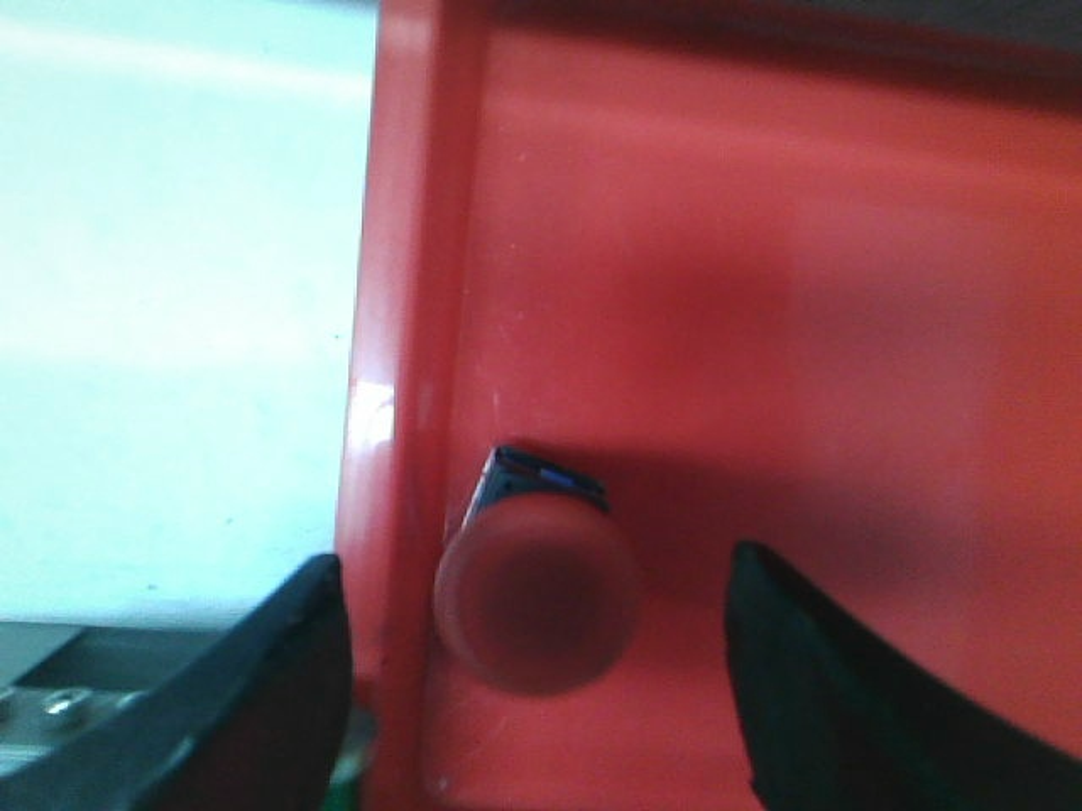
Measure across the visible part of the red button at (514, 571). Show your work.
Real span ≈ 3.5 cm
Opposite edges: (450, 543), (635, 623)
Span in pixels = √((635 − 450)² + (623 − 543)²) = 202 px
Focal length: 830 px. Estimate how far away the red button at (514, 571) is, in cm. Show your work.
Depth = focal length × real span ÷ span in pixels = 830 × 3.5 ÷ 202 = 14.4 cm
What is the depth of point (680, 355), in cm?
22.1
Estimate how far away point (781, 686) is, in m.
0.09
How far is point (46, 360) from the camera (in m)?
0.21
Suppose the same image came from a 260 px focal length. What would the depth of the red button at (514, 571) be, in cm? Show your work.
Depth = focal length × real span ÷ span in pixels = 260 × 3.5 ÷ 202 = 4.5 cm
